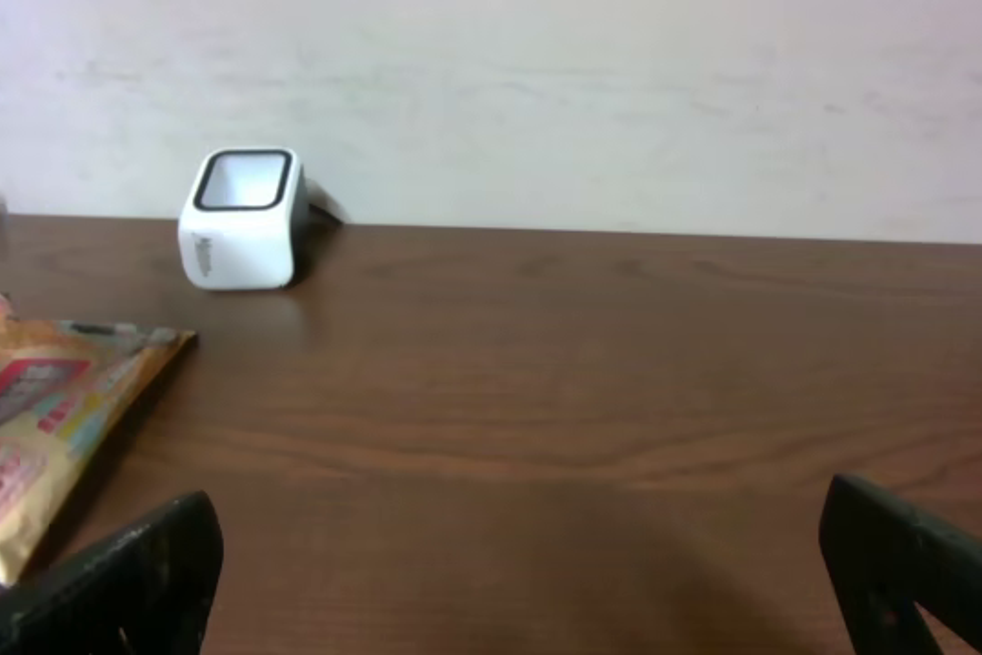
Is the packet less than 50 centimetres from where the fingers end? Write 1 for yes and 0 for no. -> 1
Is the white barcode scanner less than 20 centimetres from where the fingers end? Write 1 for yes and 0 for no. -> 0
